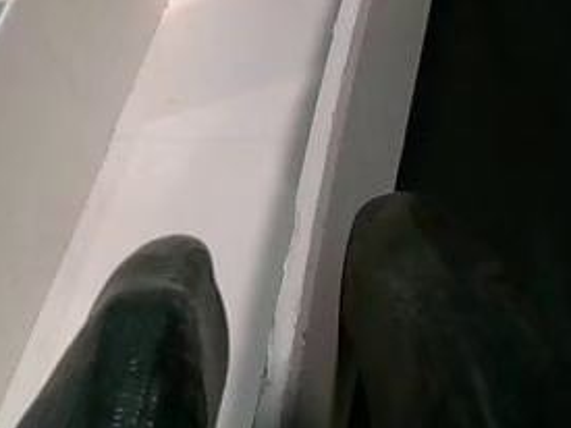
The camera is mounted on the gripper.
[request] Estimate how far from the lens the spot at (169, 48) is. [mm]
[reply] ~180 millimeters
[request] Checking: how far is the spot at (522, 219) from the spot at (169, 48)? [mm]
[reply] ~86 millimeters
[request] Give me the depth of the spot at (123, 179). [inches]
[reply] ~6.2 inches
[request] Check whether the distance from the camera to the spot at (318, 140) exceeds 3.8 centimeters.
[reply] yes
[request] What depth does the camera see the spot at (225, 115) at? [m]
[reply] ~0.162 meters
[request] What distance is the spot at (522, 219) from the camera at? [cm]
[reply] ~13.0 centimeters
